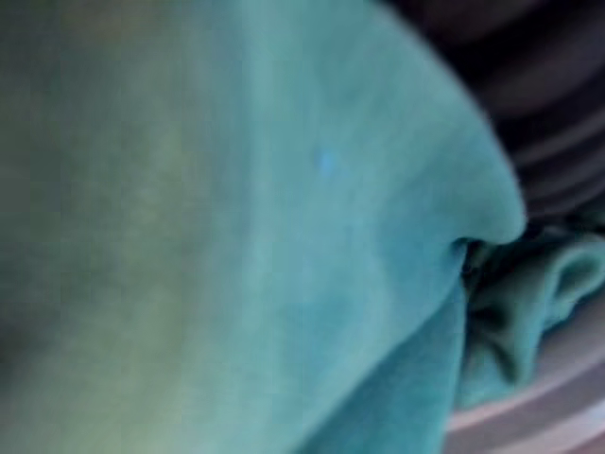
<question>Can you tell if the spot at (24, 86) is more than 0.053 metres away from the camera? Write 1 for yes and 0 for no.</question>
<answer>1</answer>
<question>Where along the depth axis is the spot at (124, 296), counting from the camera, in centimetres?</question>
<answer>Somewhere near 11.2 centimetres.</answer>
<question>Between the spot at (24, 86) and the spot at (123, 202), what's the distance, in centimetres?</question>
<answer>Just about 4.7 centimetres.</answer>
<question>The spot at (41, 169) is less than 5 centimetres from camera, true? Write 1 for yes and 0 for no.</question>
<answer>0</answer>
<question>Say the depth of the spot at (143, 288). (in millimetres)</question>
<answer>It's roughly 115 millimetres from the lens.</answer>
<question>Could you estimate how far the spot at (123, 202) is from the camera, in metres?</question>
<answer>0.110 metres or so.</answer>
